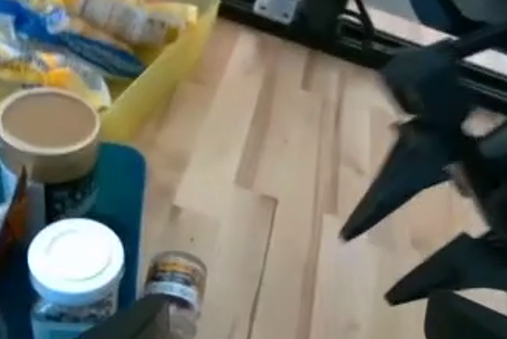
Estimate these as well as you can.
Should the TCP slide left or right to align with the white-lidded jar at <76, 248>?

Left

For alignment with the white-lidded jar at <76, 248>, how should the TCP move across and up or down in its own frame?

98 mm left / 39 mm down

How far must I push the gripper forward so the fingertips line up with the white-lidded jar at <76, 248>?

129 mm

